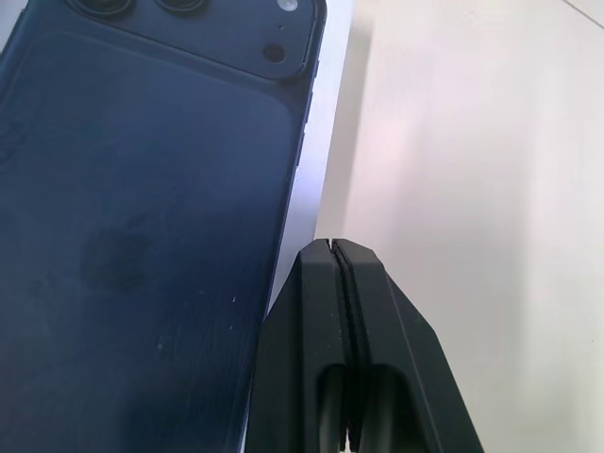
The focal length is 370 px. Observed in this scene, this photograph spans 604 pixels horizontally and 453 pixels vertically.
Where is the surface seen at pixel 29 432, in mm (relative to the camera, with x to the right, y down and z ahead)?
(-54, 41, 74)

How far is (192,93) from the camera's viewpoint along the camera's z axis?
0.328ft

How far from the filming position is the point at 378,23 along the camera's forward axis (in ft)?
0.55

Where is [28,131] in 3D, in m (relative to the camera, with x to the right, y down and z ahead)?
(-0.063, -0.022, 0.086)

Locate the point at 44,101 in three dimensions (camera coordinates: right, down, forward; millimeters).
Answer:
(-61, -30, 89)

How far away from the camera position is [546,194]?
0.536ft

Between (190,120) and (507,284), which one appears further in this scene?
(507,284)

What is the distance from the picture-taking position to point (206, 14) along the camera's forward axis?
10.7 cm

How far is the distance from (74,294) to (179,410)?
34 millimetres

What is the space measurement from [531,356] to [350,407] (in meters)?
0.12

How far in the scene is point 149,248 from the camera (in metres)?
0.09

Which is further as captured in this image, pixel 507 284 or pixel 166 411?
pixel 507 284

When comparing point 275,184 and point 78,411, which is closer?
point 78,411

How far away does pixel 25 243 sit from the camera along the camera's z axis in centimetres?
8.1

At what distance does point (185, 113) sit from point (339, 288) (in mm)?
62

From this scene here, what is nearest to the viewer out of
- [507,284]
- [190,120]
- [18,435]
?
[18,435]

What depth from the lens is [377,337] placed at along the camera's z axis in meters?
0.06

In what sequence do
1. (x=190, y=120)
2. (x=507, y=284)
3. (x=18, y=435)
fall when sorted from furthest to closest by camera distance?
(x=507, y=284)
(x=190, y=120)
(x=18, y=435)

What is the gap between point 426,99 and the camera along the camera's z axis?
16.1 cm

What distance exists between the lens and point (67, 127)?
3.51 inches

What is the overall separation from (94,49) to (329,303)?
0.09 metres

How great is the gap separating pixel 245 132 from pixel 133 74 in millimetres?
33
